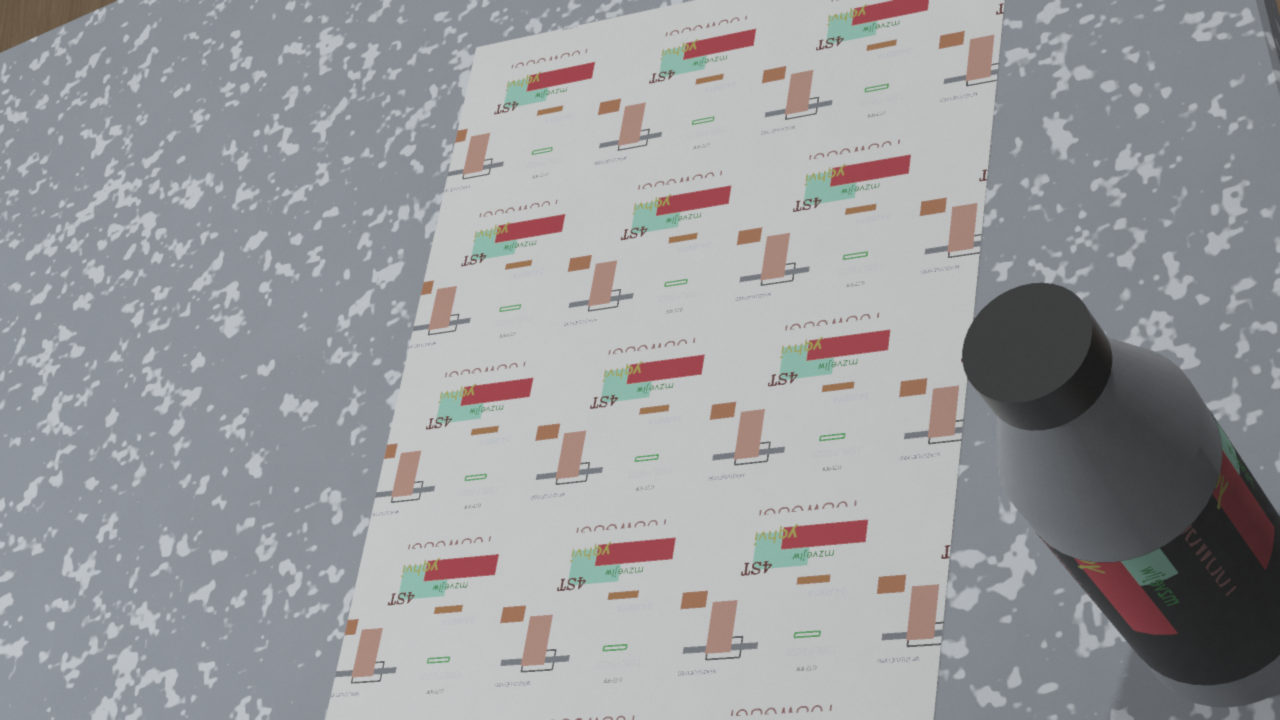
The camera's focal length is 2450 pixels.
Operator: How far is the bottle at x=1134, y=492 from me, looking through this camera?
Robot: about 0.546 m
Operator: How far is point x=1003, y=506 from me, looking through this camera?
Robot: about 0.693 m
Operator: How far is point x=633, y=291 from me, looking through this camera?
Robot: about 0.803 m
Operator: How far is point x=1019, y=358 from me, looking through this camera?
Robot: about 0.531 m
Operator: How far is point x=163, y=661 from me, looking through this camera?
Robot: about 0.825 m
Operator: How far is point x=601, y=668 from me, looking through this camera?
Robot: about 0.734 m
